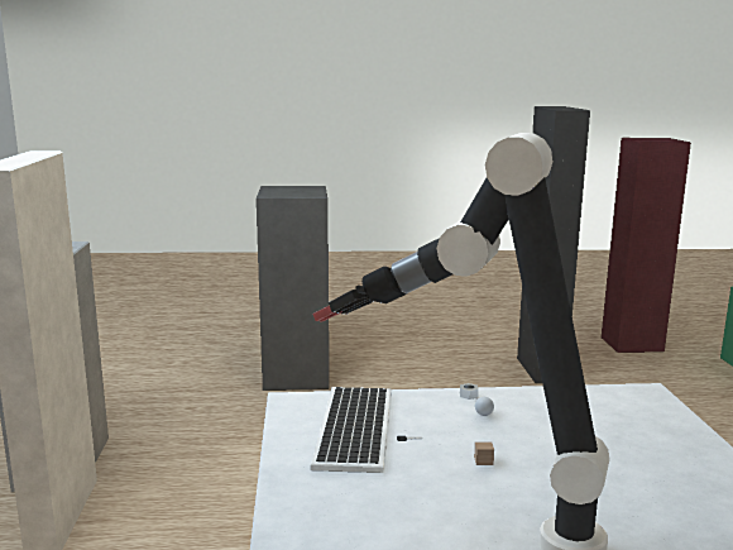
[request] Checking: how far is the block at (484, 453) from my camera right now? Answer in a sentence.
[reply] The camera is separated from the block at (484, 453) by 55.3 inches.
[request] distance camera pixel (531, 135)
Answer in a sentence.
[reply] Relative to the camera, pixel (531, 135) sits at a depth of 41.3 inches.
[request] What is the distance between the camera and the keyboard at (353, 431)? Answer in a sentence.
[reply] From where the picture was taken, the keyboard at (353, 431) is about 59.5 inches away.
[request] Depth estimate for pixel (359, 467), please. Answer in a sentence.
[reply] Pixel (359, 467) has a depth from the camera of 54.3 inches.
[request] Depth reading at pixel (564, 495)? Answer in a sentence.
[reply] The distance between the lens and pixel (564, 495) is 43.0 inches.
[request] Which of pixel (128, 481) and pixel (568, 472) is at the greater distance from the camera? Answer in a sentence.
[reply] Looking at pixel (128, 481) and pixel (568, 472), the one further back is pixel (128, 481).
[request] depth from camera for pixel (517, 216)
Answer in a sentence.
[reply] Pixel (517, 216) lies at roughly 41.1 inches from the camera.
